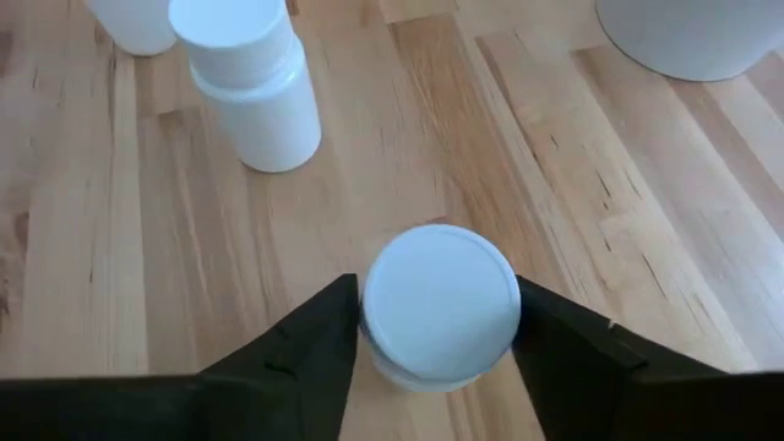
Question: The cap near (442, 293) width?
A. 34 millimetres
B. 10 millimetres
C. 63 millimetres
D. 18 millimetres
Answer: A

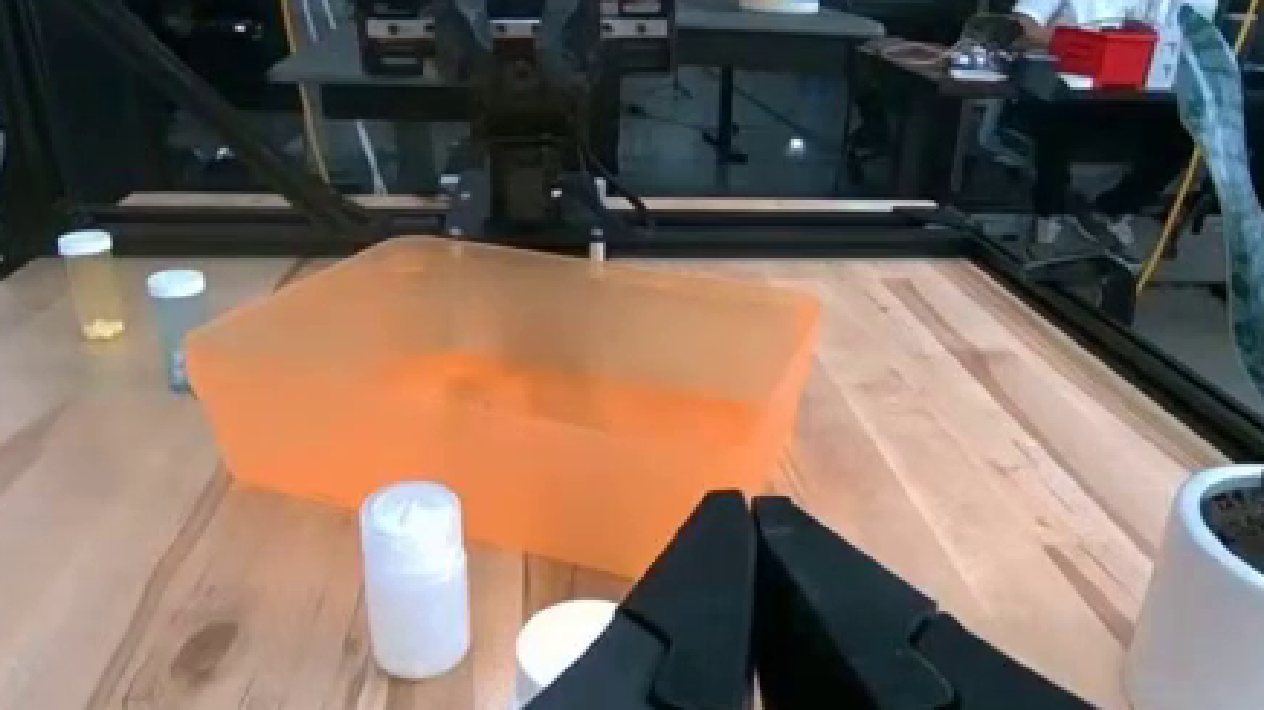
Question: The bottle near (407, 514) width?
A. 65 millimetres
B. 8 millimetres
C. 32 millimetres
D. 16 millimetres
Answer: C

